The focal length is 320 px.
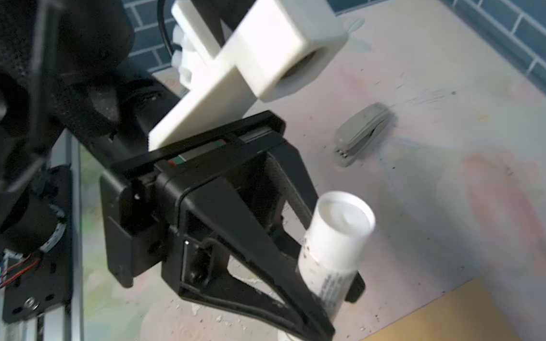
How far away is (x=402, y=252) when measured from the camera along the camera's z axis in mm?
377

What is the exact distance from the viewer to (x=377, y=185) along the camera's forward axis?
43.2 cm

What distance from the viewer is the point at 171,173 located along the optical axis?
13.6 cm

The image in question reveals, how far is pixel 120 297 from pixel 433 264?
37.2cm

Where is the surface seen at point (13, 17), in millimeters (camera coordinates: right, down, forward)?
(-100, -56, 143)

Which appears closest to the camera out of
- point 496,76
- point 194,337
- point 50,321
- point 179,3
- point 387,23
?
point 179,3

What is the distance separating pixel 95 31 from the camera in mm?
159

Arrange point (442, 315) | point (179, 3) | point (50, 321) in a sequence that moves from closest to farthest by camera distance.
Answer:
point (179, 3) < point (442, 315) < point (50, 321)

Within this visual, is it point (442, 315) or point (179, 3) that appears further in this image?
point (442, 315)

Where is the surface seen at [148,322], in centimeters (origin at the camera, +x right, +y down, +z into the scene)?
(-13.8, 16.2, 38.3)

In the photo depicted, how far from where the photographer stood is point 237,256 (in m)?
0.14

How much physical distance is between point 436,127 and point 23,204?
1.777 feet

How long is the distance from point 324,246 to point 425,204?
339 millimetres

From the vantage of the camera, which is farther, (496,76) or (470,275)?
(496,76)

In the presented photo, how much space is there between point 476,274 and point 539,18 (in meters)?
0.42

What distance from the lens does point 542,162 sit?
16.21 inches

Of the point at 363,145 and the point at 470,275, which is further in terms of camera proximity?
the point at 363,145

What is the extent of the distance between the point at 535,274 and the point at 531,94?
287 millimetres

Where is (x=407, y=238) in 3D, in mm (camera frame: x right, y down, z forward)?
(169, 80, 385)

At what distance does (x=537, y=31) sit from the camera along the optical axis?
19.53 inches

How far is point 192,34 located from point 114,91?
82 mm

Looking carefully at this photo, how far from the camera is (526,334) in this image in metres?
0.31

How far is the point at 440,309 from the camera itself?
1.106 ft
